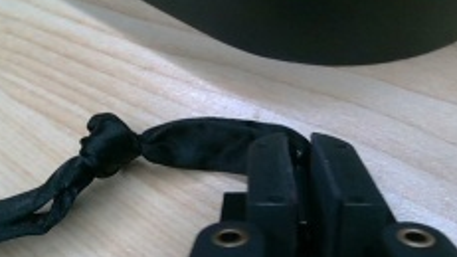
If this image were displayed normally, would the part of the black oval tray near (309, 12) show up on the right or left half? right
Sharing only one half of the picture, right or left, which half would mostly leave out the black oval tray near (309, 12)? left
